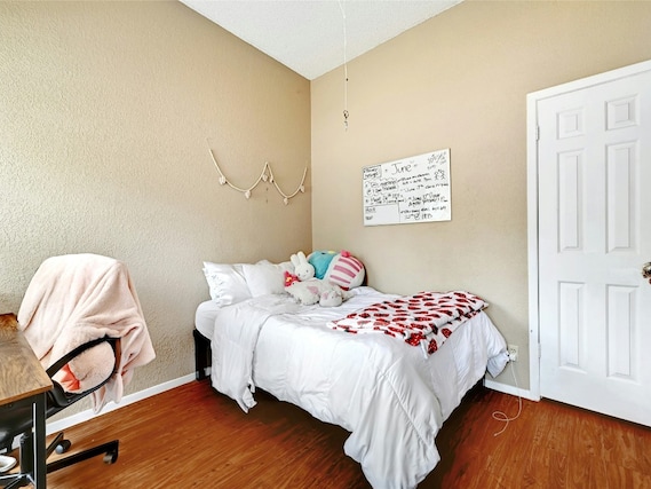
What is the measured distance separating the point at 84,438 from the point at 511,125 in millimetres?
3297

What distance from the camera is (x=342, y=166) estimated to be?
309cm

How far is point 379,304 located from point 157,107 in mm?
2141

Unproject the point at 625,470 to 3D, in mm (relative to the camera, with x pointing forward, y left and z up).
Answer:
(1339, -1411, -1058)

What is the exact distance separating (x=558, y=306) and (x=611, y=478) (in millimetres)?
904

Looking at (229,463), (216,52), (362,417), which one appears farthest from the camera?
(216,52)

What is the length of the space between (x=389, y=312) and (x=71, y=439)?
1955 millimetres

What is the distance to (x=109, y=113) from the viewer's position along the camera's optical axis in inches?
80.7

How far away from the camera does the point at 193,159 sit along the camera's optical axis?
244 cm

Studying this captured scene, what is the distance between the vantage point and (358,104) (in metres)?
2.92

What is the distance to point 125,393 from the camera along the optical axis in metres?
2.09

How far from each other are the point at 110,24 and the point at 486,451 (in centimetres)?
341

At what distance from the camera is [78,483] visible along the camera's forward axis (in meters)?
1.45

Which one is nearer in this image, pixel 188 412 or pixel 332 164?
pixel 188 412

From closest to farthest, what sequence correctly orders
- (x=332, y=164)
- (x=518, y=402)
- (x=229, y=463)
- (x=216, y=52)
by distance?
(x=229, y=463), (x=518, y=402), (x=216, y=52), (x=332, y=164)

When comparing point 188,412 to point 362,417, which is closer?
point 362,417

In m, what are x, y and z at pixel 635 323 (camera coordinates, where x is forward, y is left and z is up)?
(1.63, -1.78, -0.45)

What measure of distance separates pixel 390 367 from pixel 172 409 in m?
1.61

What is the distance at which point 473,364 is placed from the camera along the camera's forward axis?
5.95 feet

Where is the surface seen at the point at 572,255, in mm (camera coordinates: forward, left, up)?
(1816, -1563, -71)

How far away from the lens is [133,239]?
7.04 ft

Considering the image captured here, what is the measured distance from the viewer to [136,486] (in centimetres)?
142
